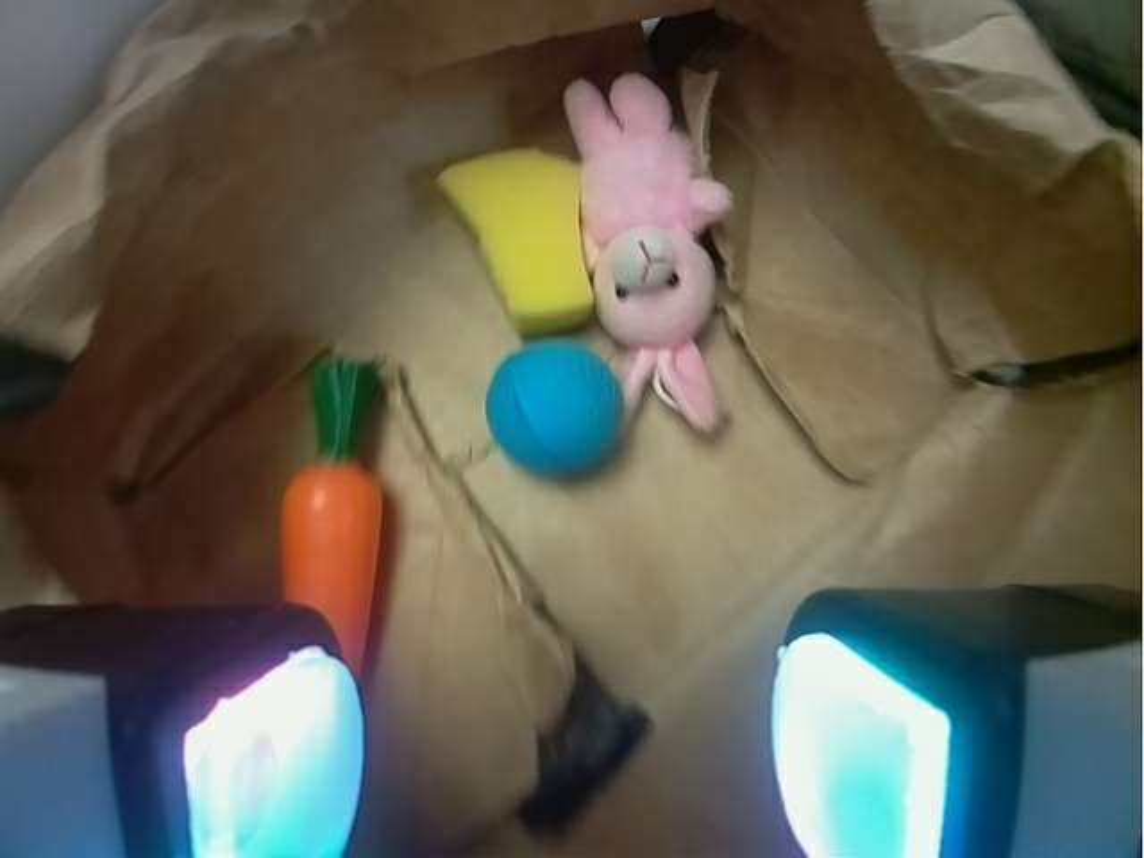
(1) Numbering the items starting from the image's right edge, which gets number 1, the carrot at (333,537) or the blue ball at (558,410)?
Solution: The blue ball.
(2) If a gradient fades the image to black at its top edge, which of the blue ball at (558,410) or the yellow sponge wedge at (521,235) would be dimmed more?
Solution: The yellow sponge wedge.
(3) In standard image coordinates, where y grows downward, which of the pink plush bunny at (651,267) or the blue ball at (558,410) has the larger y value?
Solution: The blue ball.
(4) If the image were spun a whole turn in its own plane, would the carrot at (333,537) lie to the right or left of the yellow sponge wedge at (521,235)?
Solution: Left.
